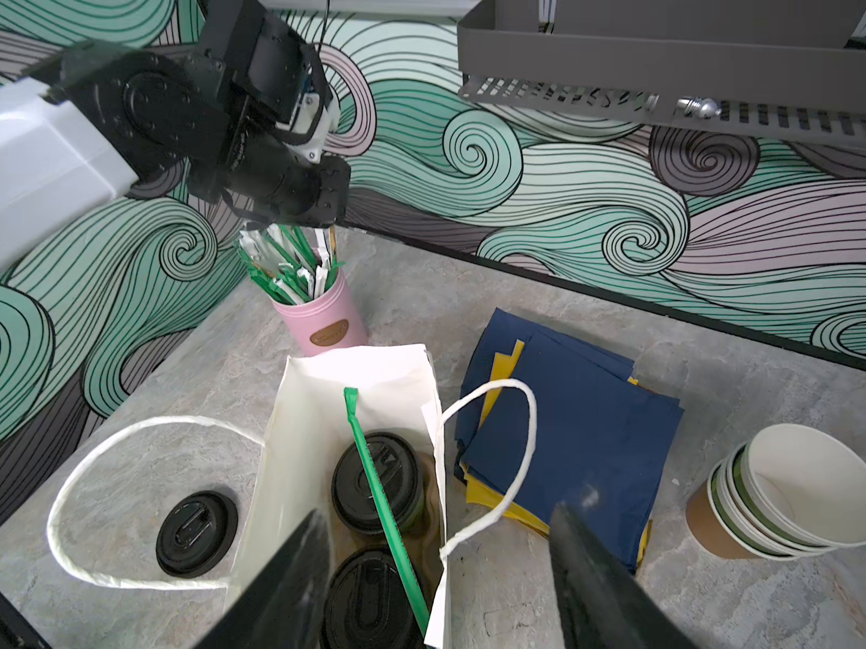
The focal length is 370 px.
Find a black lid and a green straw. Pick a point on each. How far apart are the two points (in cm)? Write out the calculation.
Black lid: at (198, 530), depth ~ 44.3 cm
Green straw: at (418, 604), depth ~ 24.9 cm
Difference across the image ~ 28.4 cm
Depth difference = 44.3 - 24.9 = 19.4 cm
Distance = sqrt(difference across the image**2 + depth difference**2) = sqrt(28.4**2 + 19.4**2) = 34.4 cm
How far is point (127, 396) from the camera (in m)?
0.65
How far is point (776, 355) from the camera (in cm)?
54.0
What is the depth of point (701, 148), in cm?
46.3
